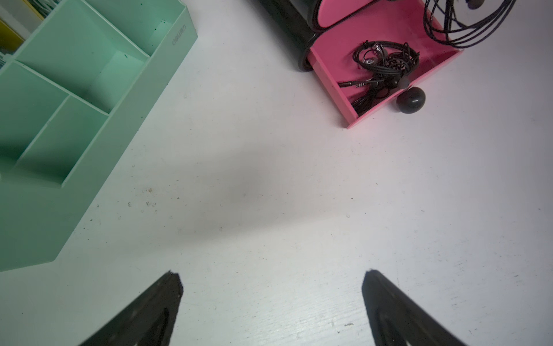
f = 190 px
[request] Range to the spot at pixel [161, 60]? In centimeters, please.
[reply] About 24.3 cm.
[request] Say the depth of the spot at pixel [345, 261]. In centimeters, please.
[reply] About 22.4 cm.
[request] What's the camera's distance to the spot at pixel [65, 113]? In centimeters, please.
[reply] About 19.2 cm.
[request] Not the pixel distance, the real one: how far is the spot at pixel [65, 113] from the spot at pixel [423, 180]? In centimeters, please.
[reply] About 40.8 cm.
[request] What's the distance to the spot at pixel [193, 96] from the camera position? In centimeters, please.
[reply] About 26.6 cm.
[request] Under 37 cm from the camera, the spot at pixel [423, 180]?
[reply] Yep.
